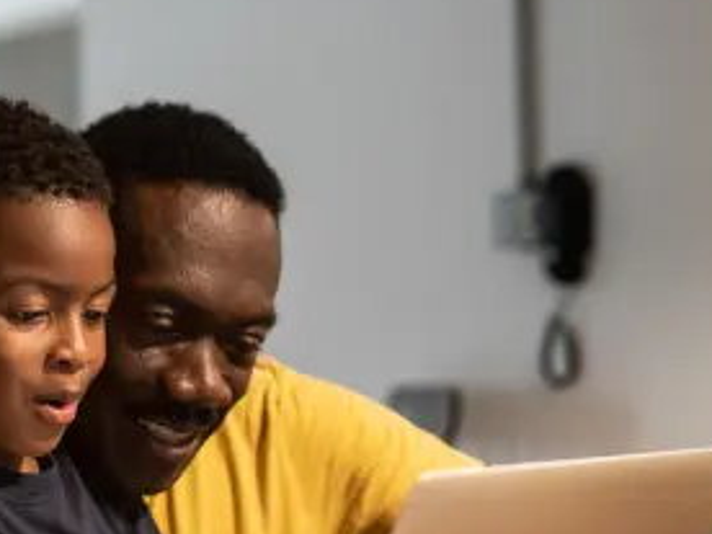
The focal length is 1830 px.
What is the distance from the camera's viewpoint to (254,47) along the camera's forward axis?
3903mm

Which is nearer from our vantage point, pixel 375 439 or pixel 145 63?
pixel 375 439

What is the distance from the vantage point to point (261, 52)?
153 inches

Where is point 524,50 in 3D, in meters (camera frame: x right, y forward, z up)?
(0.31, 3.40, 0.40)

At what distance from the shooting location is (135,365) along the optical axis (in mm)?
1222

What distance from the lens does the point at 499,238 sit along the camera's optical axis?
135 inches

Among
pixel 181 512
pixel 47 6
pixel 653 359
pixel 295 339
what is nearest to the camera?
pixel 181 512

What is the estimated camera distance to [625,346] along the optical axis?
3283mm

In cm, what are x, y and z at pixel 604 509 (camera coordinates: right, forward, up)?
(14, 104, -14)

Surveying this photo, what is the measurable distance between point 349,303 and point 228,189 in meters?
2.45

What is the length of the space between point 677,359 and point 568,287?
261mm

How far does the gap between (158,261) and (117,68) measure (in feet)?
10.1

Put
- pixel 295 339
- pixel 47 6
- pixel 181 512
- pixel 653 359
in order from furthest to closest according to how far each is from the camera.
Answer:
pixel 47 6 → pixel 295 339 → pixel 653 359 → pixel 181 512

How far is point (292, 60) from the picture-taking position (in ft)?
12.5

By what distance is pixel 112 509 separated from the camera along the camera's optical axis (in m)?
1.24

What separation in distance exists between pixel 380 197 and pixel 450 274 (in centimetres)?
23

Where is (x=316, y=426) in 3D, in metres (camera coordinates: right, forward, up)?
(-0.04, 1.66, -0.15)

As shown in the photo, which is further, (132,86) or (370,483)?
(132,86)

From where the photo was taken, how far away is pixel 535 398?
343 cm

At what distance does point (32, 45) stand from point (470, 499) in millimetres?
6641

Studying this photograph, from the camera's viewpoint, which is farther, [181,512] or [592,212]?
[592,212]

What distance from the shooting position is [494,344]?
11.4ft

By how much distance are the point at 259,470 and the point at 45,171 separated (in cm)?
59
